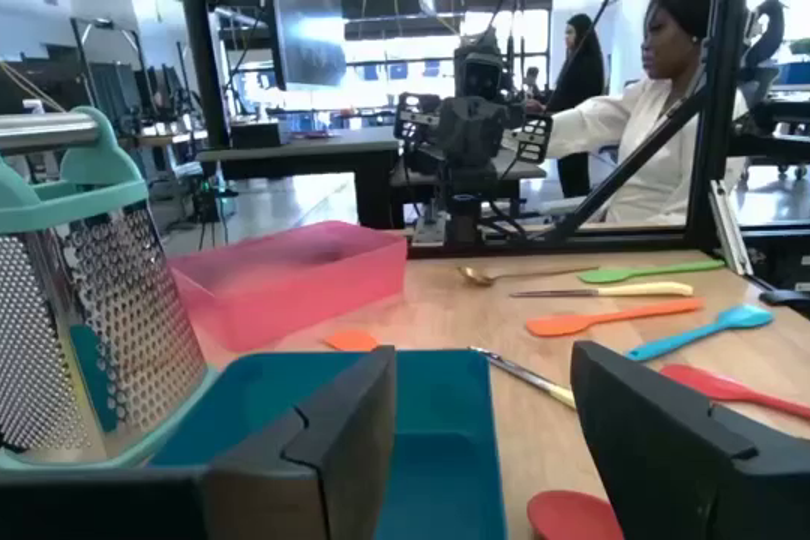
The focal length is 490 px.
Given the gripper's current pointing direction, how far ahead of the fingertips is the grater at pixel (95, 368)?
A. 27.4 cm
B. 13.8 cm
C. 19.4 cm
C
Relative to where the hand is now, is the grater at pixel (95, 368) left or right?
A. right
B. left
B
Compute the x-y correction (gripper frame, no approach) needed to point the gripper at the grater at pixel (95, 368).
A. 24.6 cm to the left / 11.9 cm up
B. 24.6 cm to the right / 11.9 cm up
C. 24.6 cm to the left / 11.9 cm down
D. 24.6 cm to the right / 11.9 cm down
C
